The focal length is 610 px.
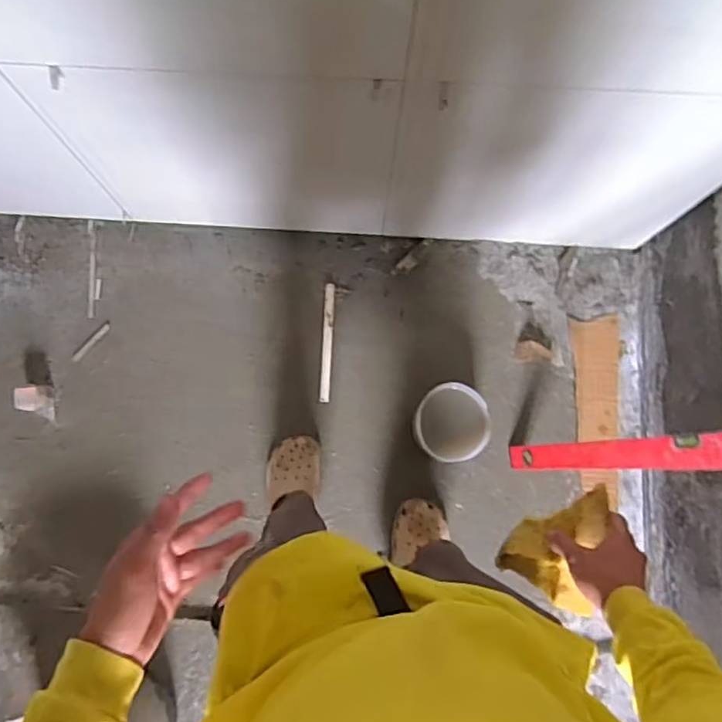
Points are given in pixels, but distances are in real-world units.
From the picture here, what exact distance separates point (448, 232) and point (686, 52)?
0.645m

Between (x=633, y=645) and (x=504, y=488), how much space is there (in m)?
0.814

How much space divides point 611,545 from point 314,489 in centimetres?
77.1

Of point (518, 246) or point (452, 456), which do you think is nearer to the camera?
point (452, 456)

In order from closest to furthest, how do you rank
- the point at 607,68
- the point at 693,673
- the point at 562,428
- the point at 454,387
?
1. the point at 693,673
2. the point at 607,68
3. the point at 454,387
4. the point at 562,428

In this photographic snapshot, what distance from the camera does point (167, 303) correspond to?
1459 millimetres

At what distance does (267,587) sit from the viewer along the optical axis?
50.9 centimetres

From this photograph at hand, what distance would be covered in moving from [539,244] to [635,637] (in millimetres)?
1048

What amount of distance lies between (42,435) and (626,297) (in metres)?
1.376

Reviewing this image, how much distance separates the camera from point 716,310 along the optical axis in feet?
3.731

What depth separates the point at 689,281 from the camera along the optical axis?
1.211m

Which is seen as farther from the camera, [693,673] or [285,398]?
[285,398]

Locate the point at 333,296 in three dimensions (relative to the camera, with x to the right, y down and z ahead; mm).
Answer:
(-65, -153, 1430)

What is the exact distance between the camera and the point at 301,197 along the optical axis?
1386mm

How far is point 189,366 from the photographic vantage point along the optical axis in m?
1.443

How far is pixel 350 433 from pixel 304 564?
0.892 meters

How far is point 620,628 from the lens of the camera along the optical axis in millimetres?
584

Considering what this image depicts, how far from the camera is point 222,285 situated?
146.0cm

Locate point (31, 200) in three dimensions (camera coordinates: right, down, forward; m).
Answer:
(-0.771, -0.375, 1.378)

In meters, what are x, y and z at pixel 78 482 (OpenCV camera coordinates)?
(-0.652, 0.279, 1.381)

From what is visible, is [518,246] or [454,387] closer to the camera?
[454,387]

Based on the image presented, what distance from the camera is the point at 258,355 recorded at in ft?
4.704

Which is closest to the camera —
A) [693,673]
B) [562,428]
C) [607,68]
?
[693,673]
